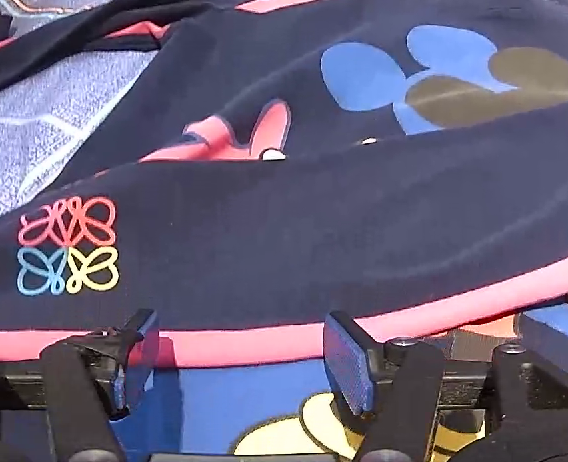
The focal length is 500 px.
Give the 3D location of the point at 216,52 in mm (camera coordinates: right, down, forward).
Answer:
(-42, -113, 299)

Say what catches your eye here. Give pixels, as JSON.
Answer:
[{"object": "navy sweatshirt", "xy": [377, 188]}, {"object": "blue checked bedspread", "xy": [29, 133]}]

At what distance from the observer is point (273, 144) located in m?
0.244

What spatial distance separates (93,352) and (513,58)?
0.974ft

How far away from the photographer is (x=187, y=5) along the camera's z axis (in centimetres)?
34.1

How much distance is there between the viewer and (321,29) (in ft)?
1.013

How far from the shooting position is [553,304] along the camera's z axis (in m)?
0.180

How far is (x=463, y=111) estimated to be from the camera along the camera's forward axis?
0.250m

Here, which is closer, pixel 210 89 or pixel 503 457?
pixel 503 457

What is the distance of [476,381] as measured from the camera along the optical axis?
0.087 m

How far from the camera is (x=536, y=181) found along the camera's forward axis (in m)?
0.216

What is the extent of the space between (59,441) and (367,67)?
0.866 ft

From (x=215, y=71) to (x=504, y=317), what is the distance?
0.214 m

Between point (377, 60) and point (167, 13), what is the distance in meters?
0.165

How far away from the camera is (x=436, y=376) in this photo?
0.082 metres

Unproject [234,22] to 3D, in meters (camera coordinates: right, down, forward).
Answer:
(-0.033, -0.142, 0.316)
